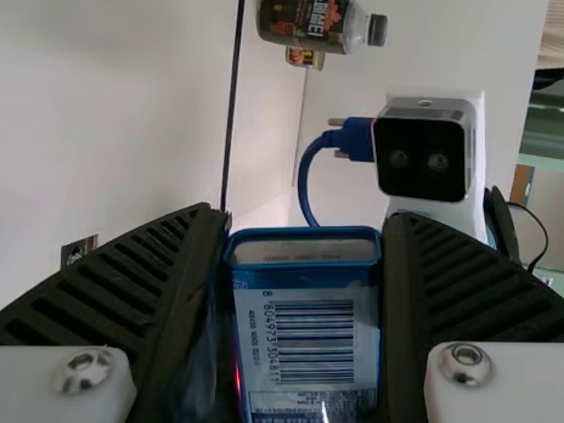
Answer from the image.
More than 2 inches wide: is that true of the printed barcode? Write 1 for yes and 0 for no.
0

